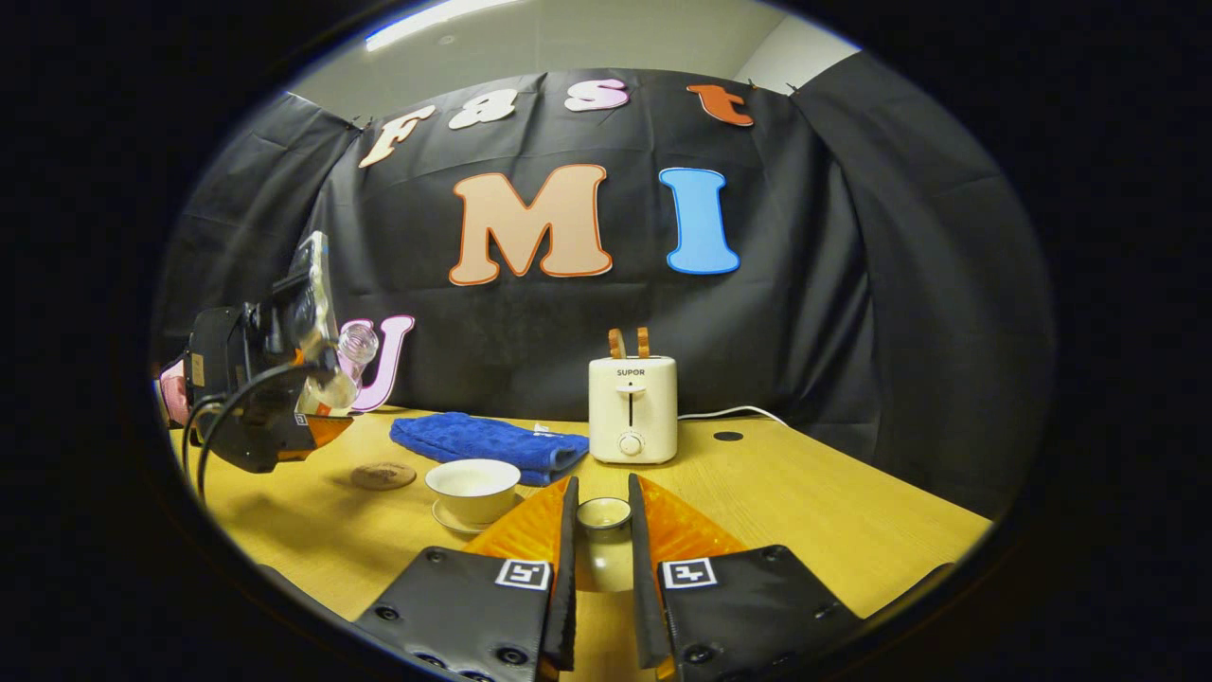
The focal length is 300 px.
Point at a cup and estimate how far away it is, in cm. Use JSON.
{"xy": [473, 484], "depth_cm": 25.7}
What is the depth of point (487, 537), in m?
0.077
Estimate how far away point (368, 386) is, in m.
0.626
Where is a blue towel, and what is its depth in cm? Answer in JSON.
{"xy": [448, 437], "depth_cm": 42.3}
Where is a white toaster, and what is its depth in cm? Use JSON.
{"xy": [632, 382], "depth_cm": 40.9}
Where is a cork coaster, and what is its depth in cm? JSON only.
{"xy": [384, 475], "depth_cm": 29.4}
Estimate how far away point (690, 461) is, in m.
0.417
